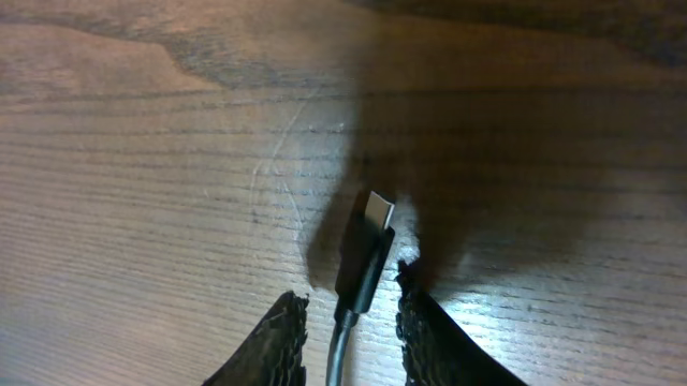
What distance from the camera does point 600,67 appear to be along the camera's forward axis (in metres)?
0.06

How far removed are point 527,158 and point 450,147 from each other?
0.050 feet

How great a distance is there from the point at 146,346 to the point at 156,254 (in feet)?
0.20

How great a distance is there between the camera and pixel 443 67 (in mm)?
68

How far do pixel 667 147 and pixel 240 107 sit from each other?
87 mm

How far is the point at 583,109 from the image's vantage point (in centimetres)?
6.4

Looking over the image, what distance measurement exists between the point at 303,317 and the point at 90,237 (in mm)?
87

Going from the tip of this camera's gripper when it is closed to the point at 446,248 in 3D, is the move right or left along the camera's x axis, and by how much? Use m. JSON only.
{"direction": "right", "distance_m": 0.026}

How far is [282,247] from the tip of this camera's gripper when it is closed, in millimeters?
26

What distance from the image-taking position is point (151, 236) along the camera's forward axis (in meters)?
0.12

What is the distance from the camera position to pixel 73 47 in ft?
0.30

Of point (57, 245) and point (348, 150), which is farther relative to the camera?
point (57, 245)

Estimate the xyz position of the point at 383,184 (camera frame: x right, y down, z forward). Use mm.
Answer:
(10, -2, 83)

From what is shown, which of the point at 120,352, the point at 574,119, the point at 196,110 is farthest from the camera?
the point at 120,352

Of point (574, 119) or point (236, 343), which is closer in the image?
point (574, 119)

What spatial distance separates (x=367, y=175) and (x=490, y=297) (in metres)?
0.04

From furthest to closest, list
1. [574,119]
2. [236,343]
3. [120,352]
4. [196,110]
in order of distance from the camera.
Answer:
[120,352], [236,343], [196,110], [574,119]

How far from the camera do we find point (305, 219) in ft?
0.31

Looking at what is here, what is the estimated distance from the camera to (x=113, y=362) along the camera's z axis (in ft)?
0.56

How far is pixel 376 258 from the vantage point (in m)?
0.09

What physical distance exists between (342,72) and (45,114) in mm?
98

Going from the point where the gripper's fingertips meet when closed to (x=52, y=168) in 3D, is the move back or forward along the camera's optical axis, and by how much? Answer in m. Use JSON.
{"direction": "forward", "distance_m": 0.023}

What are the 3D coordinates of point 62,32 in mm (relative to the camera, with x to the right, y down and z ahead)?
(-73, -42, 91)

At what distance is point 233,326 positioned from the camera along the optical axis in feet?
0.41

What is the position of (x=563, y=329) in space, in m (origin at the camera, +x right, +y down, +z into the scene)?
(0.055, 0.034, 0.085)

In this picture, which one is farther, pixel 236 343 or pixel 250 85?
pixel 236 343

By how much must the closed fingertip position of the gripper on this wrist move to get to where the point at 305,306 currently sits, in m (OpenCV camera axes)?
(-0.011, 0.001, 0.015)
